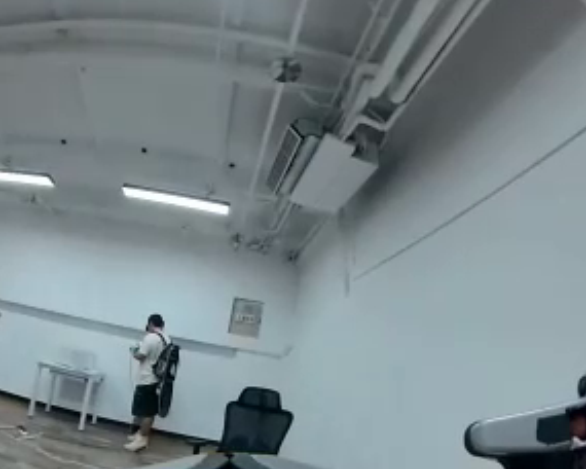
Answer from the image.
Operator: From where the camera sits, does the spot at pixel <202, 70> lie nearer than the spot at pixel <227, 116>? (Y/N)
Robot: Y
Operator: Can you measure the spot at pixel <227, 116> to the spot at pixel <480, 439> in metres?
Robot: 3.21
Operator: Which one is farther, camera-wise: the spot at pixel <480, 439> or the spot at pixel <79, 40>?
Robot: spot at pixel <79, 40>
